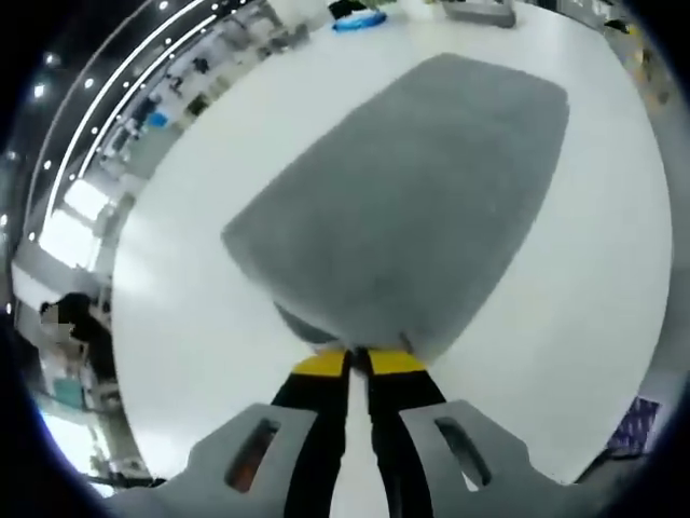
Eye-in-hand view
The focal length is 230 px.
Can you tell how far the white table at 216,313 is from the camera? Roughly 0.197 m
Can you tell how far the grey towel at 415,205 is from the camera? Roughly 0.148 m
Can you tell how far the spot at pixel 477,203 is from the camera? Roughly 0.135 m
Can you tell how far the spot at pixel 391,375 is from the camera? Roughly 0.081 m
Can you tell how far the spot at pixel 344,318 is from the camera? Roughly 0.134 m
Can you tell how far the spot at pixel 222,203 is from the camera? Roughly 0.264 m
